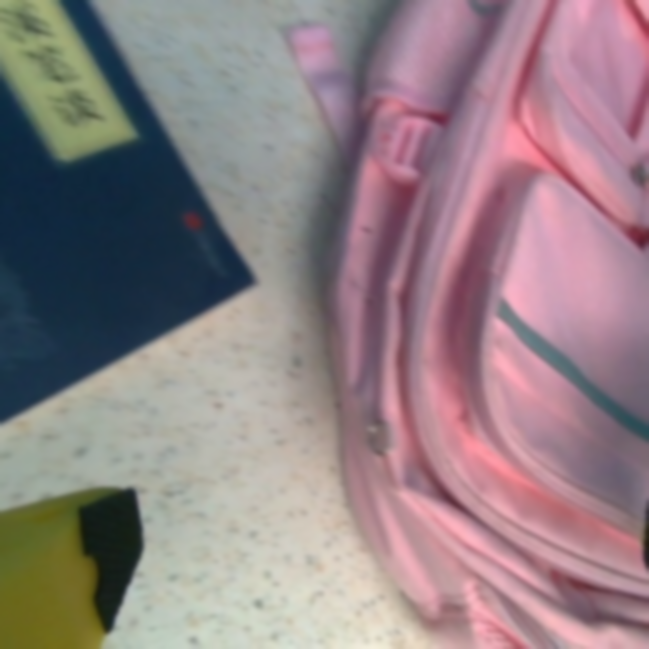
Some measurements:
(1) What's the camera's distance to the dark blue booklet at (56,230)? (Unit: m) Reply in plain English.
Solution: I'd estimate 0.199 m.
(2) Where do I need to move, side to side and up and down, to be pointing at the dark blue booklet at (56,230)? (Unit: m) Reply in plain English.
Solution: That's 0.127 m left and 0.014 m up.
